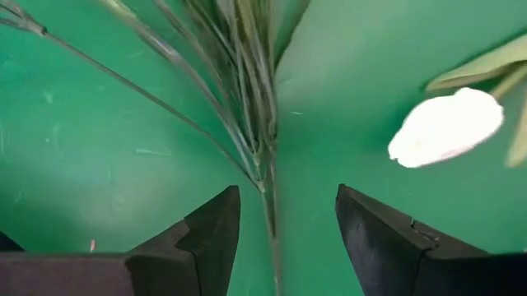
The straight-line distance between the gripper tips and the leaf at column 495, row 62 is one hundred eighteen millimetres.
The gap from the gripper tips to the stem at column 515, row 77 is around one hundred twenty-two millimetres.
